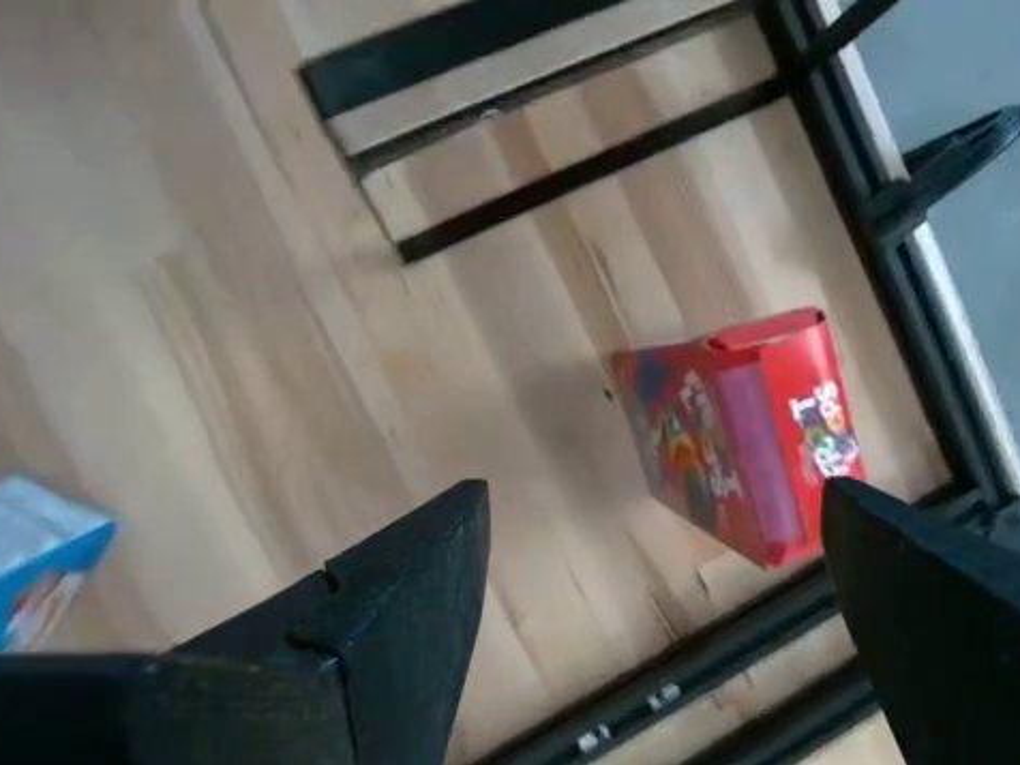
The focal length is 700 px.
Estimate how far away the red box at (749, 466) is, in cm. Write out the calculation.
Actual size ≈ 7.3 cm
Edges: (717, 333), (774, 564)
Size in the image = √((774 - 717)² + (564 - 333)²) = 238 px
Depth = focal length · actual size / size in the image = 700 · 7.3 / 238 = 21.5 cm
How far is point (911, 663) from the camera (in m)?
0.08
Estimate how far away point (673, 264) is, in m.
0.33
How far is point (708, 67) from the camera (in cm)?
32.8
